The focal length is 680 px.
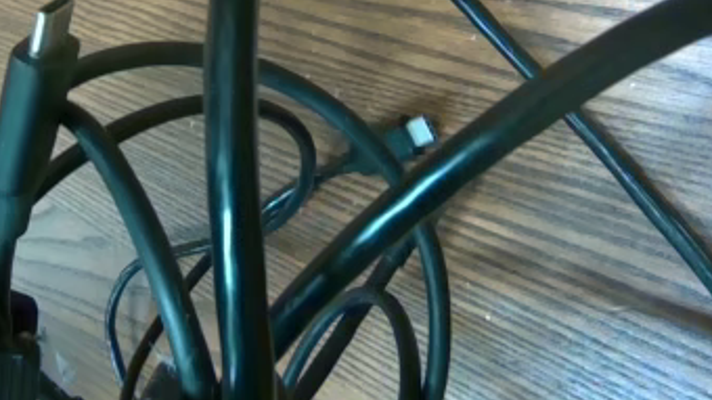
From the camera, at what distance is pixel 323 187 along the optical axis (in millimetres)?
227

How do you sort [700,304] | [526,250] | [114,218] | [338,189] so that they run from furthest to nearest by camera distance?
[114,218] > [338,189] > [526,250] > [700,304]

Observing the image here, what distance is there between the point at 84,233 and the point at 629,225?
0.25 m

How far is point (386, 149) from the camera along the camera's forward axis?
195mm

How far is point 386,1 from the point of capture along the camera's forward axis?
0.20 meters

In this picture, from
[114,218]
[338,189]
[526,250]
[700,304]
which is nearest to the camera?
[700,304]

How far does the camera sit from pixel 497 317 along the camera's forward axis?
198mm

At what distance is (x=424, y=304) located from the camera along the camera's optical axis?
20.8 centimetres

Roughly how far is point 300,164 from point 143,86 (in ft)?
0.33

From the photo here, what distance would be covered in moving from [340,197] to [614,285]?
0.08m

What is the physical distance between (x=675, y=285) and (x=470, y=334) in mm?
55

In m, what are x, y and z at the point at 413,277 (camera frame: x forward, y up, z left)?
(0.209, -0.022, -0.016)

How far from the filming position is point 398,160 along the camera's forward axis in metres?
0.20

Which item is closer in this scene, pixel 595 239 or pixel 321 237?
pixel 595 239

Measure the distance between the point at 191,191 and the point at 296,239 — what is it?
5.7cm

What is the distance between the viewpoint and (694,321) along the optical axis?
0.555 feet

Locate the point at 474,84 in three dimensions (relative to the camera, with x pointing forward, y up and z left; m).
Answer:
(0.190, 0.031, -0.031)

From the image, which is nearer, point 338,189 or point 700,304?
point 700,304

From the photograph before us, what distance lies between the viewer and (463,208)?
19.8cm

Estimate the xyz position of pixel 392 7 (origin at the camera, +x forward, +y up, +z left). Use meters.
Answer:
(0.201, 0.057, -0.010)

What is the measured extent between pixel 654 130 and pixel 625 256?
0.03 meters

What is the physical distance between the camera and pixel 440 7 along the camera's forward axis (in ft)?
0.63
